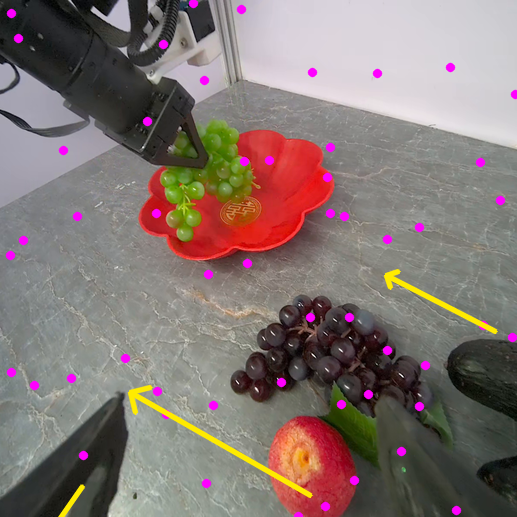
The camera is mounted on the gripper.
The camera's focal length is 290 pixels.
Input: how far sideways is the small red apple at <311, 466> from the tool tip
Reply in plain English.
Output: Around 0.040 metres to the right.
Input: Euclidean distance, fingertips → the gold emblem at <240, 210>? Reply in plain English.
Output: The gold emblem at <240, 210> is 0.341 metres away.
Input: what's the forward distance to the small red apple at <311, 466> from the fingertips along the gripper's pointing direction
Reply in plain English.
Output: Around 0.041 metres to go.
